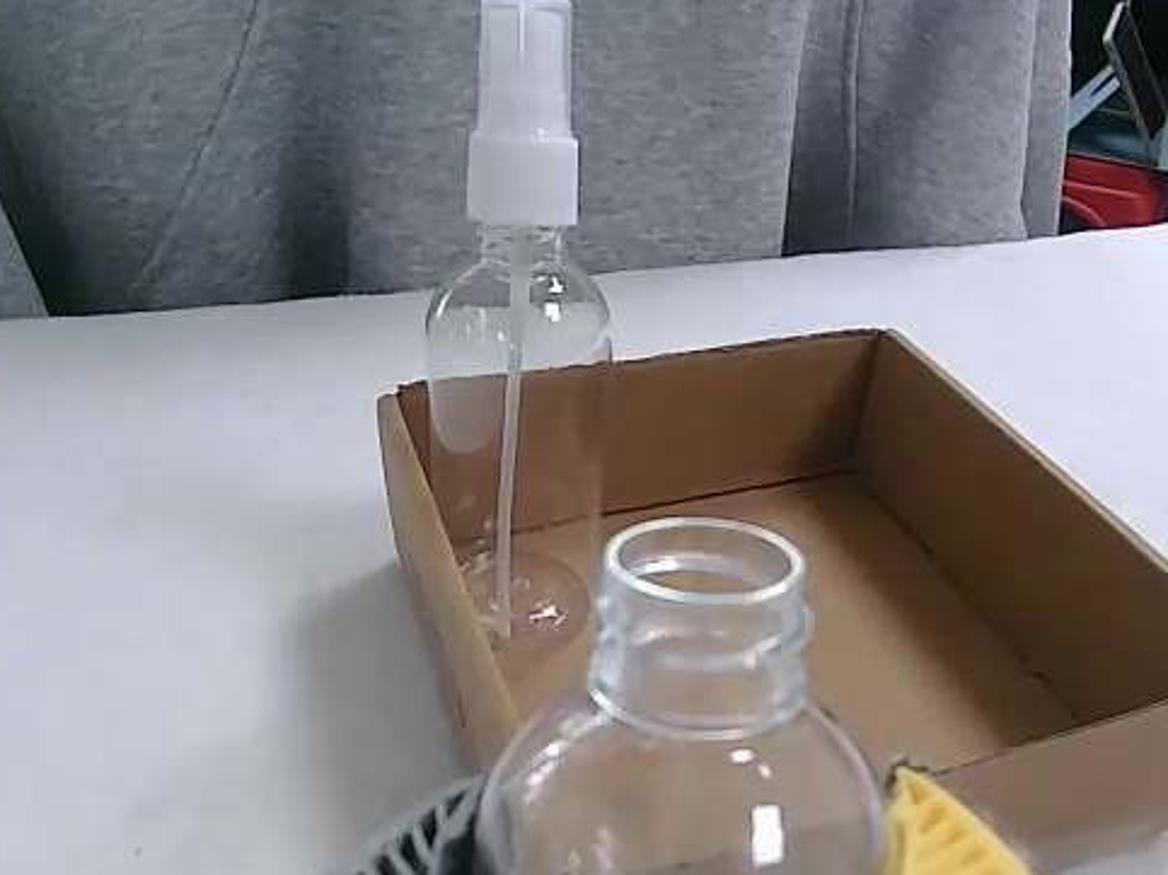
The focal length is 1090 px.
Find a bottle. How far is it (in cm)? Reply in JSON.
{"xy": [516, 426], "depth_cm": 25.5}
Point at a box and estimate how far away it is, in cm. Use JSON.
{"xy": [1004, 644], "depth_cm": 30.7}
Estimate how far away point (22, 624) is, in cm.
30.2
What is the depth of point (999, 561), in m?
0.305
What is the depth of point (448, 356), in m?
0.250
